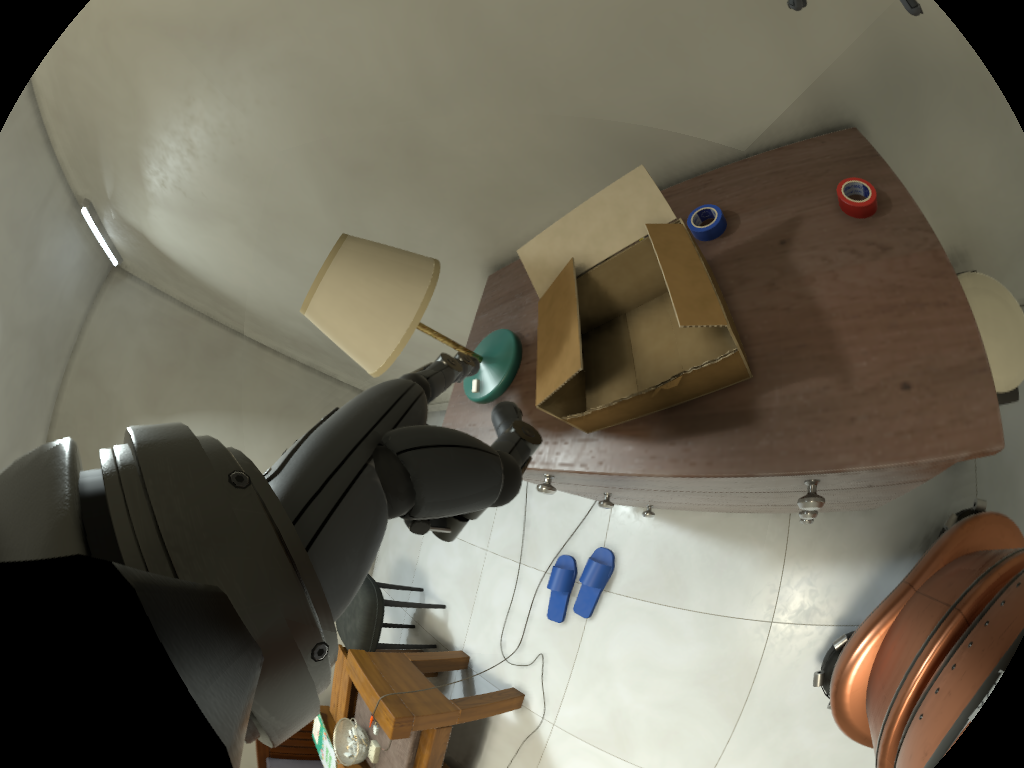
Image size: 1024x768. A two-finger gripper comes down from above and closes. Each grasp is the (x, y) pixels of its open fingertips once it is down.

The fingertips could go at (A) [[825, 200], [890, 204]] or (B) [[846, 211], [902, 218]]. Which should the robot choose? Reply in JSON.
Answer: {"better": "A", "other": "finger_hits_object"}

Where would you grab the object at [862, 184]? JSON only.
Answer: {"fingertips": [[830, 200], [884, 203]]}

